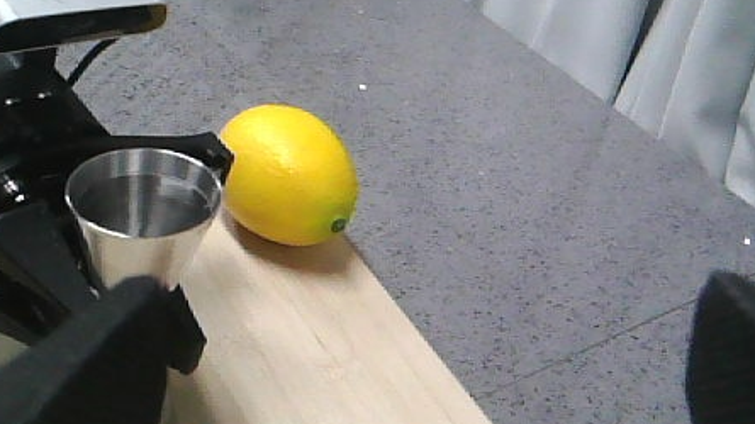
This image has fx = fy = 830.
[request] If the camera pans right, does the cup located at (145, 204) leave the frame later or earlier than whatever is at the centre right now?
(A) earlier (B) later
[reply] A
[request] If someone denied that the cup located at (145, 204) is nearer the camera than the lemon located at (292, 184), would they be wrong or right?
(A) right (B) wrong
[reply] B
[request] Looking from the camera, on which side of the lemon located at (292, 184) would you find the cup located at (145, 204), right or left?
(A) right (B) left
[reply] B
